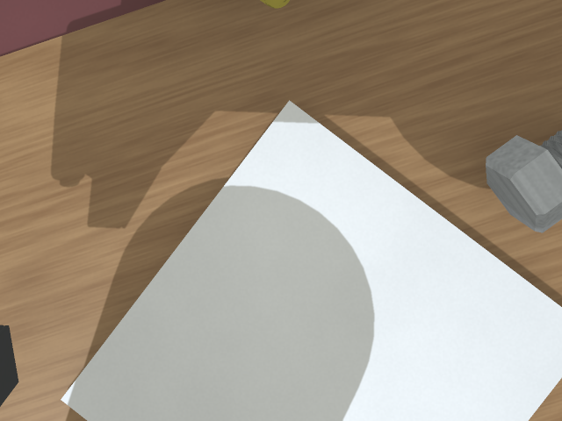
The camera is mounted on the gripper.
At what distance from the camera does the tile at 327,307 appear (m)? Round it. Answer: Estimated at 0.14 m.
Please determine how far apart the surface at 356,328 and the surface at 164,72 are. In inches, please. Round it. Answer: Best guess: 3 in.
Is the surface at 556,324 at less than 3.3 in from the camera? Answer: no
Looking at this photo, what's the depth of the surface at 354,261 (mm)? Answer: Somewhere near 140 mm.
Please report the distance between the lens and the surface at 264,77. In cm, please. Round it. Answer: Depth: 14 cm.
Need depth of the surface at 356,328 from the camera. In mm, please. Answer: Somewhere near 140 mm.
